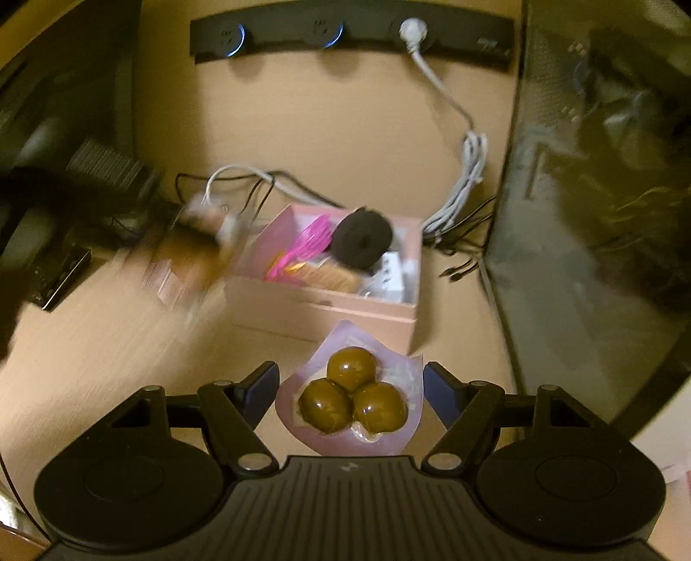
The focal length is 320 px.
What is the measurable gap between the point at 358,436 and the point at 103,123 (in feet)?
1.699

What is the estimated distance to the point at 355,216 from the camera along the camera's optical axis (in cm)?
39.8

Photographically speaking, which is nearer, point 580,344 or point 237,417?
point 237,417

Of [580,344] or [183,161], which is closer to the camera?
[580,344]

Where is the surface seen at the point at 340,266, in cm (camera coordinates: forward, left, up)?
(37.9, 1.2, 3.0)

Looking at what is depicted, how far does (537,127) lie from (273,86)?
1.231ft

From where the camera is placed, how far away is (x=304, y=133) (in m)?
0.446

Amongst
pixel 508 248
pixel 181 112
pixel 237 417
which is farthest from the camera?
pixel 181 112

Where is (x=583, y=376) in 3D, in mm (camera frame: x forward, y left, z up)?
(170, -158, -58)

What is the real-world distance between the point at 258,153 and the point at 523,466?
53.1 cm

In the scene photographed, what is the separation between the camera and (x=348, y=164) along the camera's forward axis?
0.465 meters

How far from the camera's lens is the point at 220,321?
0.346 metres

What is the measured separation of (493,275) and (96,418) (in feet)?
1.572

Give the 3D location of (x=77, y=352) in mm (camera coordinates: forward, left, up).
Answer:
(281, 333, -75)

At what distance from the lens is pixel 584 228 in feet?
0.678

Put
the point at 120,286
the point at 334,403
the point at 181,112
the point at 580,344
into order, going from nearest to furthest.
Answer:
the point at 334,403 < the point at 580,344 < the point at 120,286 < the point at 181,112

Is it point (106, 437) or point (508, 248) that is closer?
point (106, 437)

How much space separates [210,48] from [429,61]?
0.324m

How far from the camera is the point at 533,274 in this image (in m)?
0.273

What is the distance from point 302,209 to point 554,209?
33.0 centimetres

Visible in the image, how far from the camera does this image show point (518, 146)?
12.92 inches

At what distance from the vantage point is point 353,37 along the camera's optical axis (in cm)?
33.2

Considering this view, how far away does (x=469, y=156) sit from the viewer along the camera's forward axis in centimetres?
37.7
